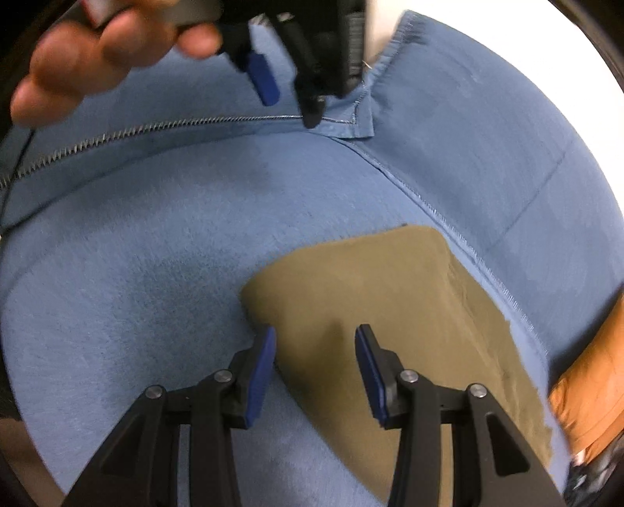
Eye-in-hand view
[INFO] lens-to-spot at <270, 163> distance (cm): 28.7
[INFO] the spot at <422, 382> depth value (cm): 7.2
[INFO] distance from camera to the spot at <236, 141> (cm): 29.2
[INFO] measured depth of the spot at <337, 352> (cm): 14.5
